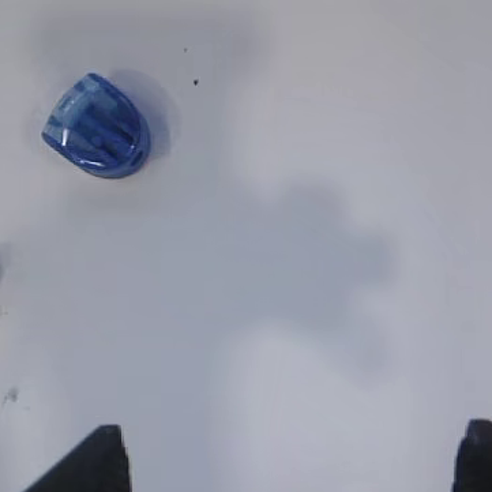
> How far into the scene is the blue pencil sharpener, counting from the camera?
It's roughly 280 mm from the lens.
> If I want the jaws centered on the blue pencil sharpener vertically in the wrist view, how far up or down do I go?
The blue pencil sharpener is 23 mm up.
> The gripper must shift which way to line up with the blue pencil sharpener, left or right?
Looks like left.
